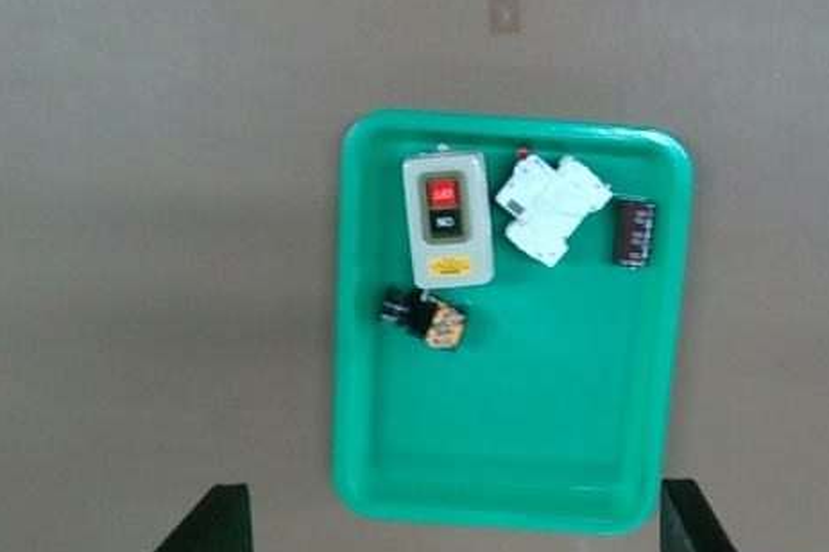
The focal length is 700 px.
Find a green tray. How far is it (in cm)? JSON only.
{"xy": [530, 429], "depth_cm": 58.2}
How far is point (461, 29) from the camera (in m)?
0.530
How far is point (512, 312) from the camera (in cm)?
56.5
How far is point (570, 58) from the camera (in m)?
0.533
